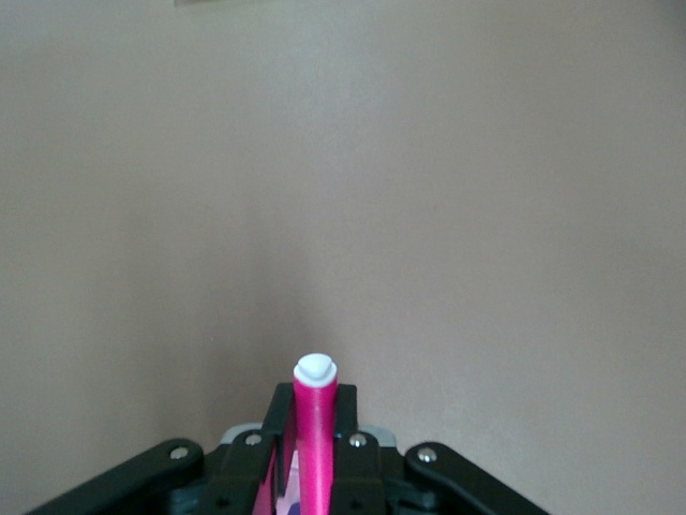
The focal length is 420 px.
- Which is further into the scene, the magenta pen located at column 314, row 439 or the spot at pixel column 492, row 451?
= spot at pixel column 492, row 451
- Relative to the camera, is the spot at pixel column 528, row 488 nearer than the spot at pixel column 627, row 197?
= Yes
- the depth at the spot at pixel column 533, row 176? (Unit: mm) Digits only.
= 348
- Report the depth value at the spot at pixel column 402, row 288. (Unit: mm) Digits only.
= 315
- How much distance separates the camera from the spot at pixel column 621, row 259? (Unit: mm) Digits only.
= 324
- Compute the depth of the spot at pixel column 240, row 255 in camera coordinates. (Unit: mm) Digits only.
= 323
